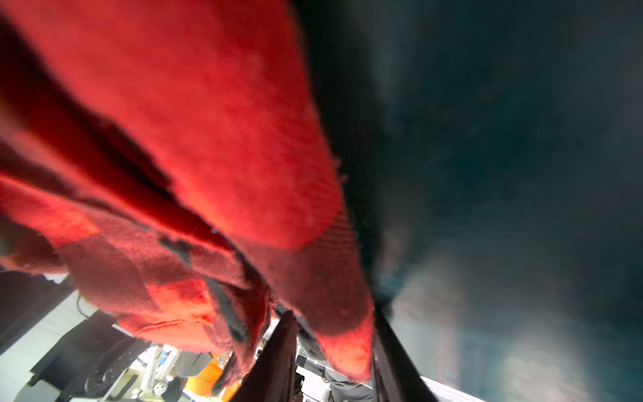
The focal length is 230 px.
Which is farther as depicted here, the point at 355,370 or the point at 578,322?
the point at 355,370

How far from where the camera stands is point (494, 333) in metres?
0.07

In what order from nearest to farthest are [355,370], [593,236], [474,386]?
[593,236] < [355,370] < [474,386]

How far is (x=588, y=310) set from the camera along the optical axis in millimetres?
45

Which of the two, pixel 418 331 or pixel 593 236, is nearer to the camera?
pixel 593 236

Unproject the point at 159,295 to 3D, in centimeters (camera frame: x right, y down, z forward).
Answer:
(-6.9, 3.9, 9.3)

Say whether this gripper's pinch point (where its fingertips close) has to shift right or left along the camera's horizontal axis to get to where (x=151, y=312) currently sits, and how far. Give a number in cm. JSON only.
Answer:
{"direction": "left", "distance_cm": 7.4}

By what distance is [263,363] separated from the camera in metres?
0.06

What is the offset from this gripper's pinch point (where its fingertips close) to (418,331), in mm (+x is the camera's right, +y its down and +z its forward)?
(40, 4, 2)

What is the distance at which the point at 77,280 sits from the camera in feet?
0.29

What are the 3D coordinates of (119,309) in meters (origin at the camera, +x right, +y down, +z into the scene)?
(-0.088, 0.045, 0.095)

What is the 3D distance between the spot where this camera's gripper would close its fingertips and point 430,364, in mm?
83

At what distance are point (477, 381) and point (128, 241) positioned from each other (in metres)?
0.17

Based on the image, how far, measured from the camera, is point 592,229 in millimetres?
32

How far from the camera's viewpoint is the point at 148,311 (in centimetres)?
9.6

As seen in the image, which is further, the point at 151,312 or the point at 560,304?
the point at 151,312

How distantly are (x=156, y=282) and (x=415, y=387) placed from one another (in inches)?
3.86

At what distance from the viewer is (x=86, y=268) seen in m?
0.09

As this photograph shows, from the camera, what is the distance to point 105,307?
0.310 feet

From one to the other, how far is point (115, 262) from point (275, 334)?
0.07 m

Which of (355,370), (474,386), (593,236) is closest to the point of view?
(593,236)

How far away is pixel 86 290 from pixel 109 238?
1.17 inches

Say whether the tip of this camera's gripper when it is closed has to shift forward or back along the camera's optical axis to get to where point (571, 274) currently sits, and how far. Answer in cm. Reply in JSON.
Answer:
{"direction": "back", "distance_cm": 5.4}

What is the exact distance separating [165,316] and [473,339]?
12.4 cm

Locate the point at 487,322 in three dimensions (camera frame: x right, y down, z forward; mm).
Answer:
(47, 35, 66)

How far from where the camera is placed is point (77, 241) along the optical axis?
85mm

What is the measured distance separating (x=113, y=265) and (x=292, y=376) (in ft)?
0.26
